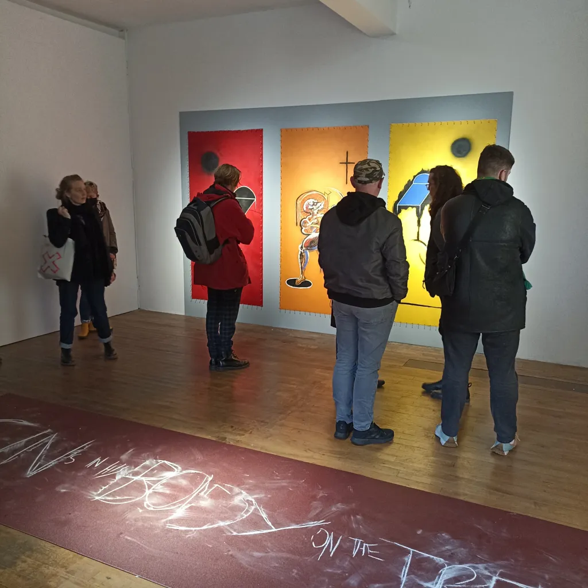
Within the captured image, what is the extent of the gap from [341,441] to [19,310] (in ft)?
11.5

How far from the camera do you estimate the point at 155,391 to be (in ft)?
13.0

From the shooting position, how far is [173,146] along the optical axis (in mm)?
6035

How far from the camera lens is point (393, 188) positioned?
5.01m

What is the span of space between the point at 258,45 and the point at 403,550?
15.6 feet

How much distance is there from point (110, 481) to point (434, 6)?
4.36 meters

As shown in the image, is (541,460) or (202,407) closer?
(541,460)

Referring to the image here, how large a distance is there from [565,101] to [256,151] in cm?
281

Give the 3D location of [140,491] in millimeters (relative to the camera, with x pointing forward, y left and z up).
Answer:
(2668, 746, -958)

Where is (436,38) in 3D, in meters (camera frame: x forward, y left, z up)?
(4.64, -1.20, 2.16)

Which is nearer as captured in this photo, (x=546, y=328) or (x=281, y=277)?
(x=546, y=328)

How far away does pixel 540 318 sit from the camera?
467cm

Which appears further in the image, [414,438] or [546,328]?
[546,328]

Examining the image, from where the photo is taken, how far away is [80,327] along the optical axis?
18.2ft

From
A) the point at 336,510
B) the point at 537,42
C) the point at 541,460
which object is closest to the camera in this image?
the point at 336,510

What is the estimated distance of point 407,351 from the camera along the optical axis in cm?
497

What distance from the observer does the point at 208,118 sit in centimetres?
575

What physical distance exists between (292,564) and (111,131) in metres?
5.17

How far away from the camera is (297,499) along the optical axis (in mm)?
2590

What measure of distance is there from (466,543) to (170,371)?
2717 mm

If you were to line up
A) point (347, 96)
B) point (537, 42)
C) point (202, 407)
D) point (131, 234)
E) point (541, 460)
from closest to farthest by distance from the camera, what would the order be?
1. point (541, 460)
2. point (202, 407)
3. point (537, 42)
4. point (347, 96)
5. point (131, 234)

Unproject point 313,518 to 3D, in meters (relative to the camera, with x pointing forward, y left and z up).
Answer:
(2.46, -0.09, -1.00)

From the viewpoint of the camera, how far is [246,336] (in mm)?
5441
